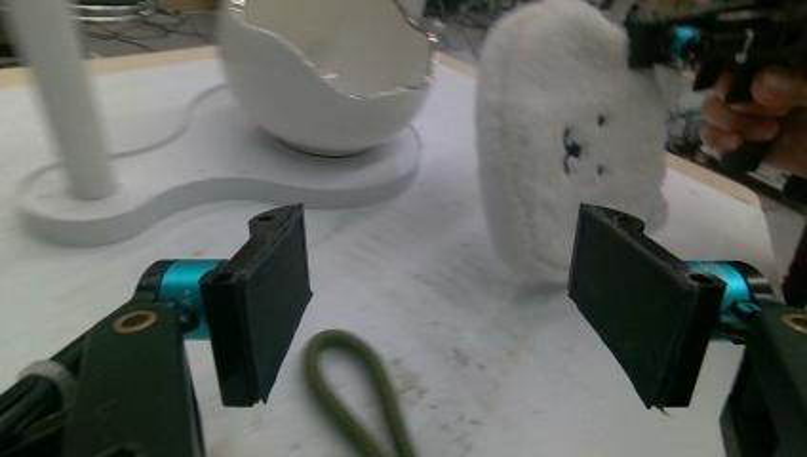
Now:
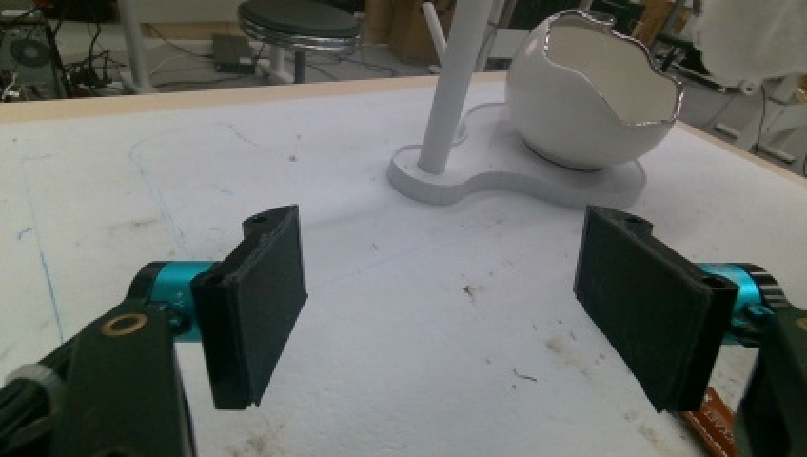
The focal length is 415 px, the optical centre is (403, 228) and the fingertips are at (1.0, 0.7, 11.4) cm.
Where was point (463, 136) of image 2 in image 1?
[159, 137]
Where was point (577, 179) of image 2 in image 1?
[333, 169]
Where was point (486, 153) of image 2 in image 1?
[206, 153]
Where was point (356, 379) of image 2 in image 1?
out of view
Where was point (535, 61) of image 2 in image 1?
[231, 23]
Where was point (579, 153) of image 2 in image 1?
[325, 138]
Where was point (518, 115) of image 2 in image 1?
[244, 99]
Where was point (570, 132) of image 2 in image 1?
[296, 113]
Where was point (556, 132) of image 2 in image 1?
[287, 117]
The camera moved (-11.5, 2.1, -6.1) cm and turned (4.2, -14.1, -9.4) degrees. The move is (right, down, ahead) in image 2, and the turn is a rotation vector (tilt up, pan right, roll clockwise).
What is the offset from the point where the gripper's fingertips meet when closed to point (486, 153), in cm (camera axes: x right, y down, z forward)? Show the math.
Same point in image 1: (206, 153)
Lens distortion: small
With the camera's turn undone = (206, 153) rotated by (-4.2, 14.1, 9.4) degrees = (332, 168)
Shift in x = 332 − 486 = -154 px
Pixels from centre = 332 − 403 = -71 px
Depth = (focal length × move right − pixels from centre × move ahead) ÷ shift = (415 × (-11.5) − (-71) × (-6.1)) ÷ (-154) = (-4772.5 − 433.1) ÷ (-154) = -5205.6 ÷ (-154) = 33.8 cm
Right of the camera = (x − centre x) × depth ÷ focal length = (486 − 403) × 33.8 ÷ 415 = 6.8 cm
Down from the camera = (y − centre y) × depth ÷ focal length = (153 − 228) × 33.8 ÷ 415 = -6.1 cm
From the fingertips = (right, down, depth) − fingertips = (6.8, -6.1, 33.8) − (1.0, 0.7, 11.4) = (5.8, -6.8, 22.4) cm
Would the fingertips close on that exact spot? no
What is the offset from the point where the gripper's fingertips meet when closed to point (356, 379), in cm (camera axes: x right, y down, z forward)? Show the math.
Same point in image 1: out of view, so can't triangulate
Estimated depth ≈ 17.1 cm
Right of the camera = (x − centre x) × depth ÷ focal length = (356 − 403) × 17.1 ÷ 415 = -1.9 cm
Down from the camera = (y − centre y) × depth ÷ focal length = (379 − 228) × 17.1 ÷ 415 = 6.2 cm
From the fingertips = (right, down, depth) − fingertips = (-1.9, 6.2, 17.1) − (1.0, 0.7, 11.4) = (-2.9, 5.5, 5.7) cm
Would the fingertips close on that exact spot? no
